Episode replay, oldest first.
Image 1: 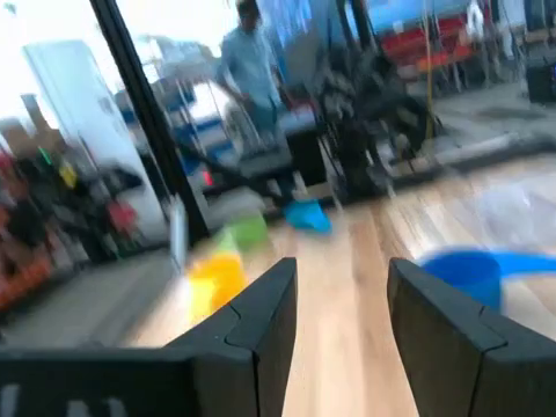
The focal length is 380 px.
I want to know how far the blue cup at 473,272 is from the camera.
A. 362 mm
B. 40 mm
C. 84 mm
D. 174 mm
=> A
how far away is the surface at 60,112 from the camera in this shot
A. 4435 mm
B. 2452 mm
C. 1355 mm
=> B
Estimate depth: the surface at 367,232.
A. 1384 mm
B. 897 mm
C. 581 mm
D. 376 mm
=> C
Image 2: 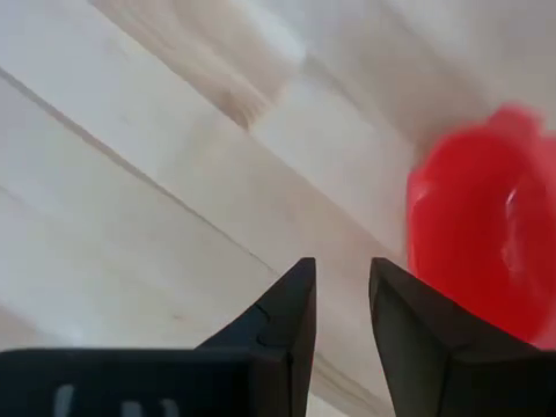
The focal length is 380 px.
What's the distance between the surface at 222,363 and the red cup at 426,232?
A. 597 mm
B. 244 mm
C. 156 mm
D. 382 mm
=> C
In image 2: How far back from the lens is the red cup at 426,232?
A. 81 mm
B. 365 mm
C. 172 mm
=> C
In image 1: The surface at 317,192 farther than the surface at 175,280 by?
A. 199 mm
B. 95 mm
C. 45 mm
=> A
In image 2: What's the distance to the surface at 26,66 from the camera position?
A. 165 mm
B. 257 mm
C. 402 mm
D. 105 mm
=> A
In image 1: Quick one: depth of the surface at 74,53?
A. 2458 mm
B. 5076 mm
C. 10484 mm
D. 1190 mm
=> A
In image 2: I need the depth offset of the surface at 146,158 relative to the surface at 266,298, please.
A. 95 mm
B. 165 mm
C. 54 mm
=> A
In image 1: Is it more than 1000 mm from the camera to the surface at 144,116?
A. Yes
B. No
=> B
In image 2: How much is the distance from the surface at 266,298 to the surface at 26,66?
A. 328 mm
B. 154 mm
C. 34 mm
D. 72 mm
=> B
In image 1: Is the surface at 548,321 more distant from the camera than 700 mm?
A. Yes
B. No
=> B
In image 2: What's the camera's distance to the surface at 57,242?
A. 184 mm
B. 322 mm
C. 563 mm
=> A
